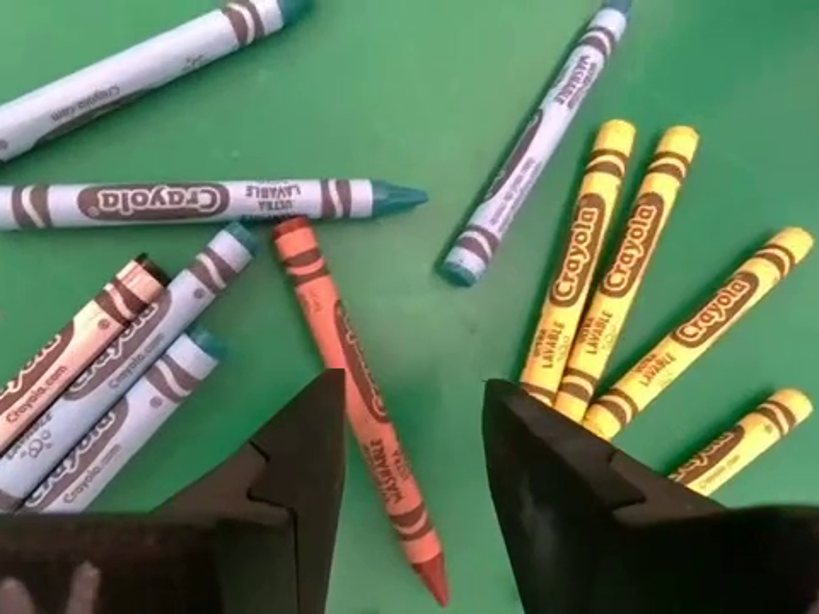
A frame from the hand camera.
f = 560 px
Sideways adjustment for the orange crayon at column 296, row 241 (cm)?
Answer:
left: 2.3cm
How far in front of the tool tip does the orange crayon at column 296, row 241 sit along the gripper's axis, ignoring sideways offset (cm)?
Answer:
2.0cm
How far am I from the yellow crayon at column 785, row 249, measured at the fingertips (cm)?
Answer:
11.4cm
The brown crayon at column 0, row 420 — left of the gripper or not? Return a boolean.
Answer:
true
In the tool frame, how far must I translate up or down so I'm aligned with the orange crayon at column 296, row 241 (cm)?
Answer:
up: 2.8cm
